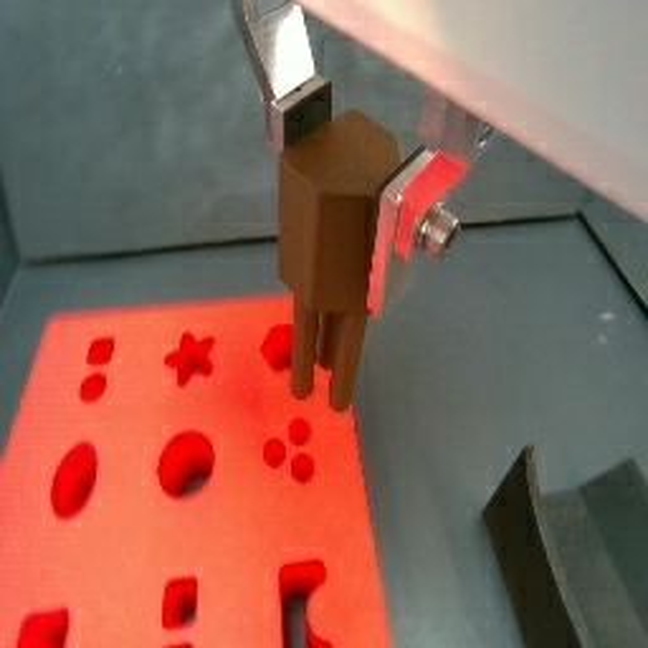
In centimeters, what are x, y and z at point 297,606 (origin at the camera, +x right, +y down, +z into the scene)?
(-1.2, 13.3, 25.0)

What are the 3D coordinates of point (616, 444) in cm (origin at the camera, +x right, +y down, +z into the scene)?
(24.9, 7.3, 32.6)

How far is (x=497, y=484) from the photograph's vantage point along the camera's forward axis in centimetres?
30.5

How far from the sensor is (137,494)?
24.1cm

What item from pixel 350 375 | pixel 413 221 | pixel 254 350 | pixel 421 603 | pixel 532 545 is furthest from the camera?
pixel 254 350

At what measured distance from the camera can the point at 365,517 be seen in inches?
9.41

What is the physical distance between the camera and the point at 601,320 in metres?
0.40

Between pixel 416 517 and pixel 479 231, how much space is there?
0.28 m

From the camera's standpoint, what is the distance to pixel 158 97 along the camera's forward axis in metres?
0.41

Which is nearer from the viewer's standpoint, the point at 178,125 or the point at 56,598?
the point at 56,598

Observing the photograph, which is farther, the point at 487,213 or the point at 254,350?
the point at 487,213

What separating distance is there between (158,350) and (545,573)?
0.907 feet

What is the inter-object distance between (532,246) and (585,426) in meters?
0.18

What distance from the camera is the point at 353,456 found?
259 millimetres

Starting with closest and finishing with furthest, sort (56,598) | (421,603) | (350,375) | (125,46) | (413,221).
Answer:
(413,221)
(350,375)
(56,598)
(421,603)
(125,46)

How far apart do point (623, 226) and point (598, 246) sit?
0.04 m

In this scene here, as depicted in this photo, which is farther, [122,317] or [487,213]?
[487,213]

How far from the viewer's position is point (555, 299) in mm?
411

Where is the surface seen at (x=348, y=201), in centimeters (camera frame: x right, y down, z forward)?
(1.0, -2.9, 12.2)

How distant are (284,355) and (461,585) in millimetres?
182

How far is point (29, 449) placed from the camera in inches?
10.01

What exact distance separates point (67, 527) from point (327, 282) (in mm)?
202

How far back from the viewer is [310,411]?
27.5cm
